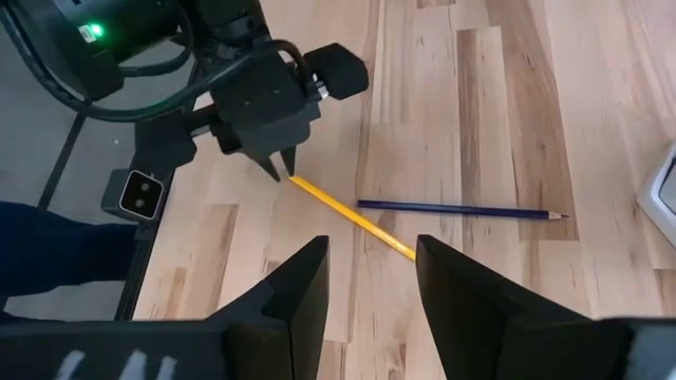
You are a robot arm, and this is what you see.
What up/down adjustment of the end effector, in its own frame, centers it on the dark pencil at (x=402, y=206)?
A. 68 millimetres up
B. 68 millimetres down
B
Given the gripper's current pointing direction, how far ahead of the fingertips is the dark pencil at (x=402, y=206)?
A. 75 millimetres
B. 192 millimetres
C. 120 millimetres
B
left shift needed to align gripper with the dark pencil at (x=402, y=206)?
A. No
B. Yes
A
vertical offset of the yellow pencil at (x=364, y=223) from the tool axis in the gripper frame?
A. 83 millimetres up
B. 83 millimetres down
B
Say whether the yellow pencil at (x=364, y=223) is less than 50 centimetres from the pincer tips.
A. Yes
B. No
A
